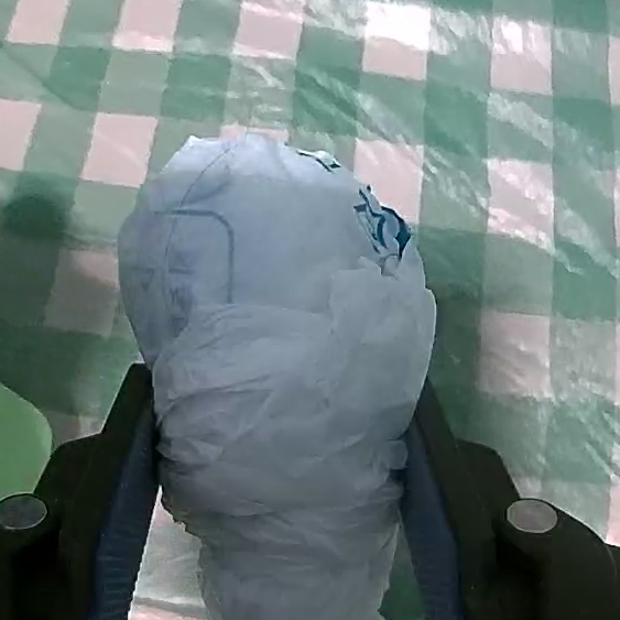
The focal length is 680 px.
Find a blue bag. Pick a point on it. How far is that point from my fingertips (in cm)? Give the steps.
Where the fingertips would meet: pixel (283, 404), depth ≈ 12.9 cm
Blue bag: pixel (284, 341), depth ≈ 9.8 cm
Ahead = object depth − fingertip depth = 9.8 − 12.9 = -3.1 cm
Right of the fingertips ≈ 0.0 cm
Down from the fingertips ≈ -1.8 cm
Distance = √(ahead² + right² + down²) = √((-3.1)² + 0.0² + (-1.8)²) = 3.6 cm
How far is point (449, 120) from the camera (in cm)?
29.6
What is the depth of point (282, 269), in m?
0.101
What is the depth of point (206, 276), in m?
0.101
